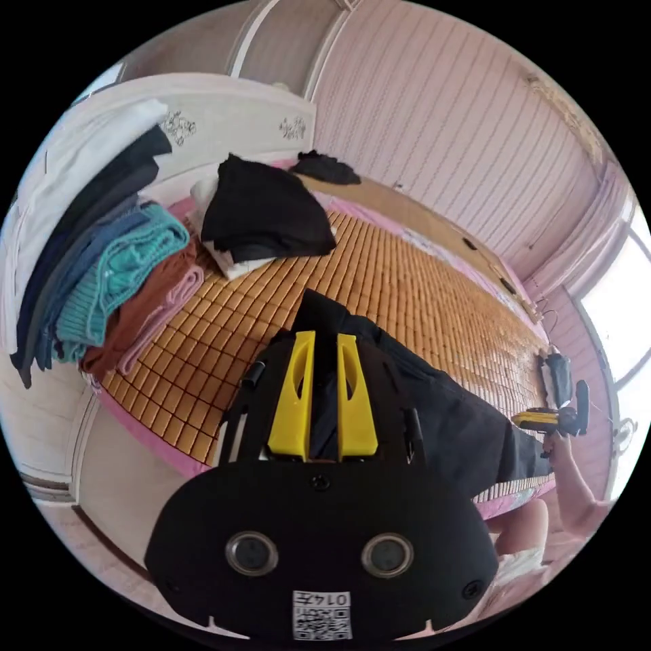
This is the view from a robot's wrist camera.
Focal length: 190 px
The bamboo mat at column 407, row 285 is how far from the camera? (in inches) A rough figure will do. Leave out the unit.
20
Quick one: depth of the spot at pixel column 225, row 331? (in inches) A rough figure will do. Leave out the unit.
11
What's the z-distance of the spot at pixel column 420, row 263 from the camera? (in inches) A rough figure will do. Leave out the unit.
24
